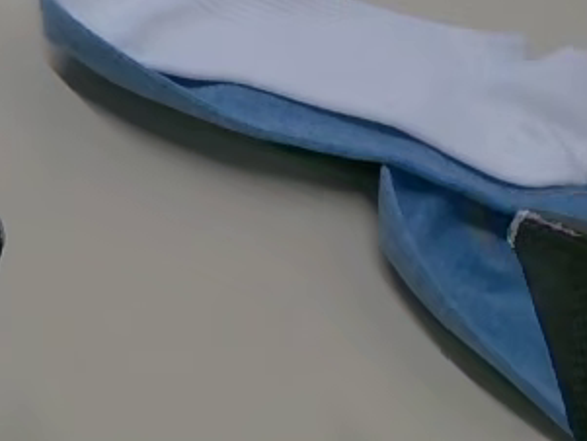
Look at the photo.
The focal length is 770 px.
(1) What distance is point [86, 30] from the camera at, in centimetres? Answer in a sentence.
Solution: Its depth is about 22.5 cm.
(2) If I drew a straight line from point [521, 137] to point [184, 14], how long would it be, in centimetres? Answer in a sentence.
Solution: My estimate is 12.4 cm.
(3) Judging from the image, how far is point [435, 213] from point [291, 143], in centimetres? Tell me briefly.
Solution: approx 4.9 cm
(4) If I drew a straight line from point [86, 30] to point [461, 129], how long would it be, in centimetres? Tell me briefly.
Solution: 12.6 cm
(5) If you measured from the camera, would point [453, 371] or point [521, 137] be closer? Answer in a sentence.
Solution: Point [453, 371] sits closer.
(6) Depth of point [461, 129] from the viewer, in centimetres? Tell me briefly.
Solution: Maybe 26.1 cm.
